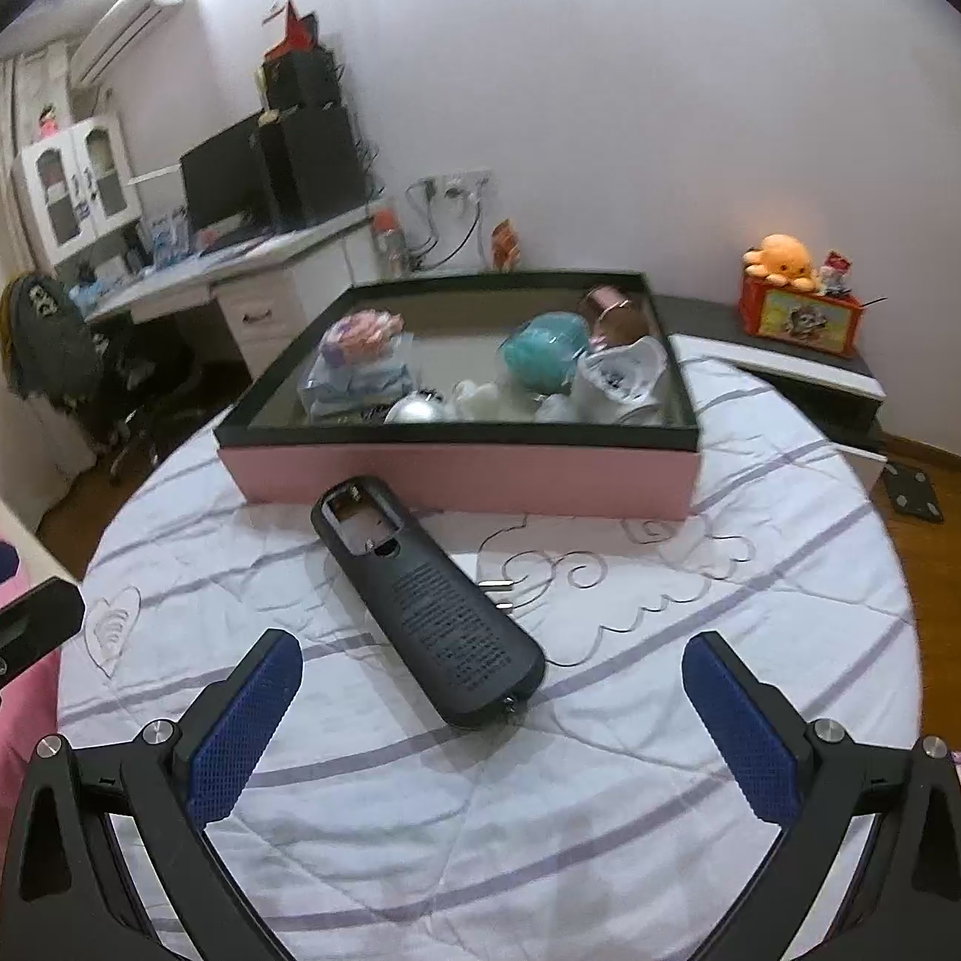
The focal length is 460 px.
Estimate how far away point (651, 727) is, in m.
0.159
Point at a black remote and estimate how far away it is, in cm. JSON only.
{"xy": [470, 659], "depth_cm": 16.1}
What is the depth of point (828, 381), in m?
0.839
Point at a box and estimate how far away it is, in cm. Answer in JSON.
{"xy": [491, 469], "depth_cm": 22.9}
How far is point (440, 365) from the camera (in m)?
0.366
